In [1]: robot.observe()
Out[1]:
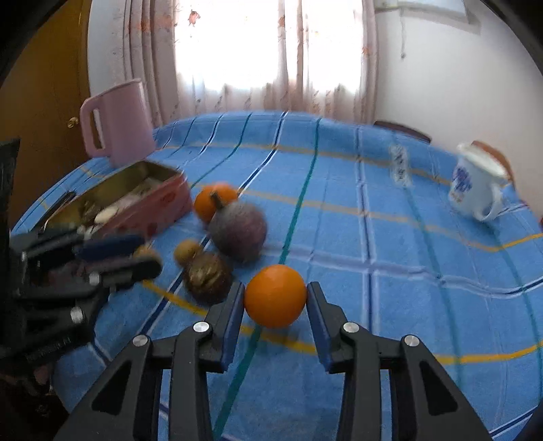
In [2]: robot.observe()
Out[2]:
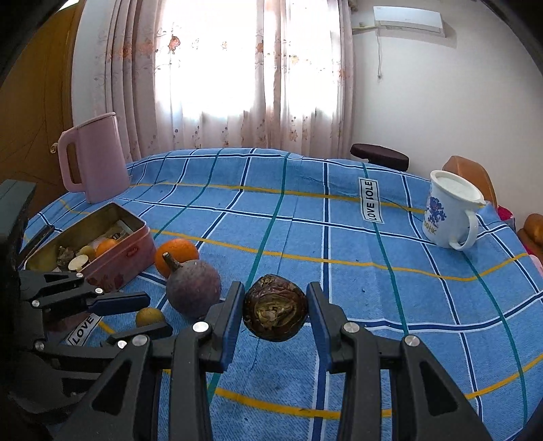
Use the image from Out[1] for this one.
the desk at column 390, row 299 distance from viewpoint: 13.7 cm
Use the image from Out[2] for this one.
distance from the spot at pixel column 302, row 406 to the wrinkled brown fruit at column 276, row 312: 7.5 cm
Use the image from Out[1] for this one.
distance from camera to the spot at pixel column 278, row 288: 10.9 cm
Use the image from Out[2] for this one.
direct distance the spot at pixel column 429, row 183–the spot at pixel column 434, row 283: 23.6 cm
